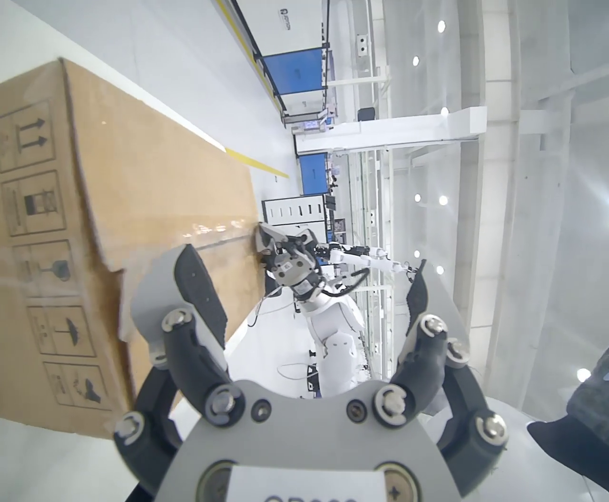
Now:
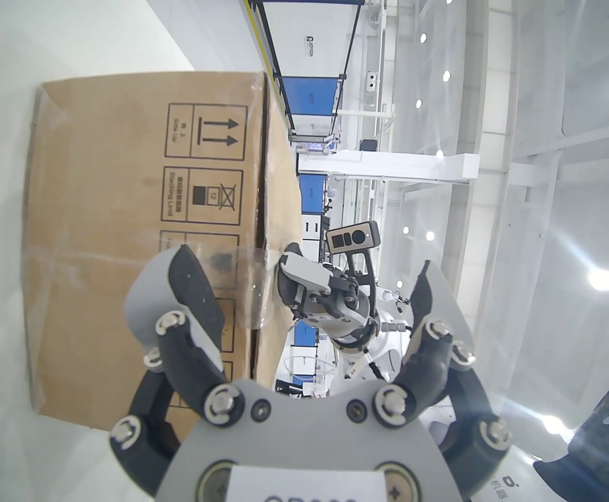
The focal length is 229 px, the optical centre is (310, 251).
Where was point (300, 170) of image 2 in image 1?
[299, 152]
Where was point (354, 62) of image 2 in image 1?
[341, 27]
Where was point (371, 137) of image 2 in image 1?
[368, 105]
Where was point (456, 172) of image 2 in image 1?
[463, 128]
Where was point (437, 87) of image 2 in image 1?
[432, 40]
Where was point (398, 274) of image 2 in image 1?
[415, 243]
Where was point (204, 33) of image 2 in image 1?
[171, 28]
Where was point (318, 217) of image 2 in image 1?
[319, 197]
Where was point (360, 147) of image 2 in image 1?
[358, 118]
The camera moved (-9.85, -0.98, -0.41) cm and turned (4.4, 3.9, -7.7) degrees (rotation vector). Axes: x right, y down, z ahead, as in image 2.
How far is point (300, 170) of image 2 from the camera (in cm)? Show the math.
Same point in image 1: (299, 152)
Lens distortion: small
Without the rotation = (299, 152) rotated by (-4.4, -3.9, 7.7) degrees = (296, 170)
Shift in x = 296 - 300 = -4 px, too small to triangulate
Depth: about 664.0 cm
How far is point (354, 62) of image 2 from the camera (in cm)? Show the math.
Same point in image 1: (341, 27)
Lens distortion: too large to triangulate
Depth: about 558.9 cm
